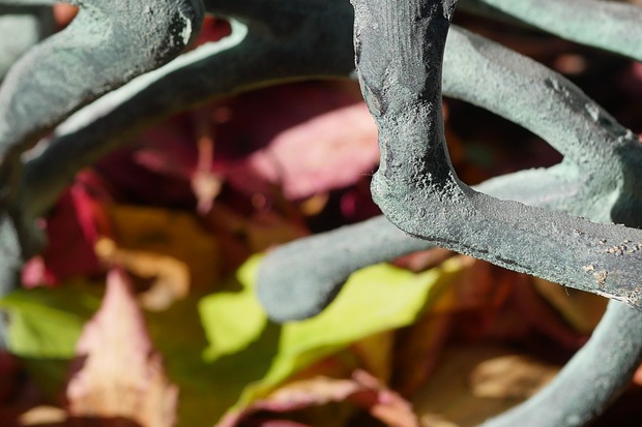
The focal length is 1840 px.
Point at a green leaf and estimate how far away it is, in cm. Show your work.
Position in the image: (222, 335)
Opposite edges: (10, 347), (432, 300)
Span in pixels = sqrt((432 - 10)^2 + (347 - 300)^2) = 425 px
Physical span ≈ 11.3 cm
Depth = focal length * physical span / span in pixels = 1840 * 11.3 / 425 = 48.9 cm
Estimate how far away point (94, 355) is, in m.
0.485
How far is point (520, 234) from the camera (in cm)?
38.8
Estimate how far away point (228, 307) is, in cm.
50.0
